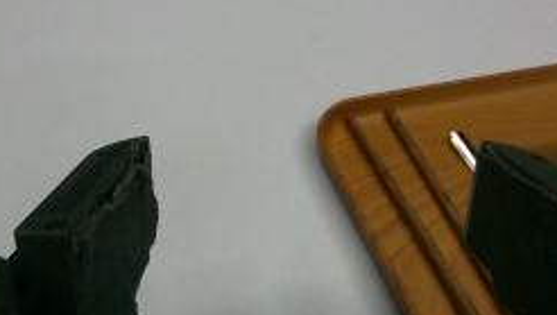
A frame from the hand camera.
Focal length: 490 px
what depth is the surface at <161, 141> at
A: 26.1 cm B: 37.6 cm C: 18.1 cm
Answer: A: 26.1 cm
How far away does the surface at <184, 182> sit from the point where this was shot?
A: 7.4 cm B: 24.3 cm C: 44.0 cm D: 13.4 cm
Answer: B: 24.3 cm
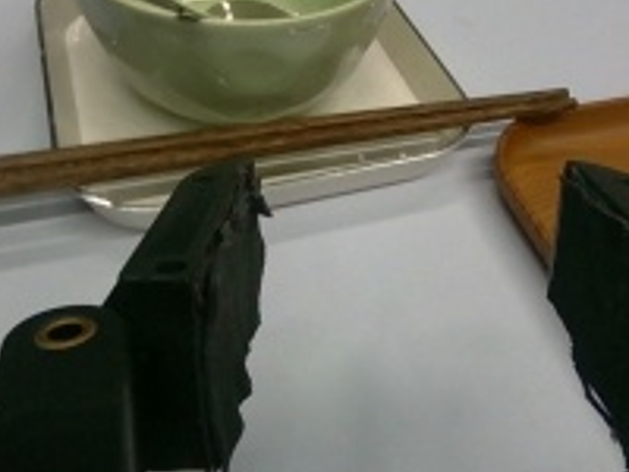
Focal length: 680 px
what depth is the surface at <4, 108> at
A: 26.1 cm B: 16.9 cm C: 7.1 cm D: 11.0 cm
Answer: A: 26.1 cm
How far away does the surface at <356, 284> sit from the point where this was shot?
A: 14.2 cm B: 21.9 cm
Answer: B: 21.9 cm
